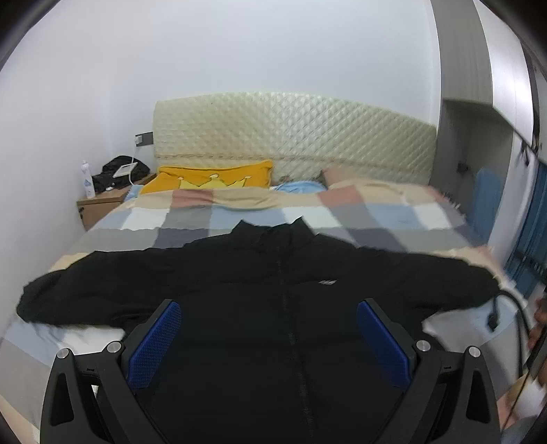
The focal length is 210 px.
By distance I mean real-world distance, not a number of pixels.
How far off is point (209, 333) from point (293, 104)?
109.8cm

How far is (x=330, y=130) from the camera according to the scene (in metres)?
1.054

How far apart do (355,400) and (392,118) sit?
1.302 m

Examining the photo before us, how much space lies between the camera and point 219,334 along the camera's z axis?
291mm

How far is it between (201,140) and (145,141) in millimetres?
473

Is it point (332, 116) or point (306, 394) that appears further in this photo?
point (332, 116)

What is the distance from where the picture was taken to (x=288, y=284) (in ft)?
1.396

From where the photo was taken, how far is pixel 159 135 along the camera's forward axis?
1.043 m

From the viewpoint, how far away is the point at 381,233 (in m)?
0.694

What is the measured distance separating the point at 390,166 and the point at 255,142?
2.606ft

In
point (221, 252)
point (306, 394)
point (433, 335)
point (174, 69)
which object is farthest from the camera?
point (174, 69)

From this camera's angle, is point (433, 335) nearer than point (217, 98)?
Yes

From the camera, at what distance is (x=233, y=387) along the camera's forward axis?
21.0 centimetres

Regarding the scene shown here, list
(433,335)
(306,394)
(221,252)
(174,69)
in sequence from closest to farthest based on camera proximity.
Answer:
1. (306,394)
2. (433,335)
3. (221,252)
4. (174,69)

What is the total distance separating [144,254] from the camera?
408 mm

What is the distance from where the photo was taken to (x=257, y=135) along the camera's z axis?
1.067m

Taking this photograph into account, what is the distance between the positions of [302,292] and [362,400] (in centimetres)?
24.2

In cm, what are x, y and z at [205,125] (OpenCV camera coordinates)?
(-36.5, -53.0, 103.6)

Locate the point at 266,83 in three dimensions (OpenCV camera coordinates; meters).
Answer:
(-0.038, -0.782, 1.019)

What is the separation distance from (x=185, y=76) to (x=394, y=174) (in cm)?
138.4

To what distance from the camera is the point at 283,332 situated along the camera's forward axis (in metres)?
0.310

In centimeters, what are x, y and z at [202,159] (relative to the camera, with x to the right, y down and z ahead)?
(-38.9, -35.2, 110.8)

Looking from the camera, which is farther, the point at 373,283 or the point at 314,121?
the point at 314,121
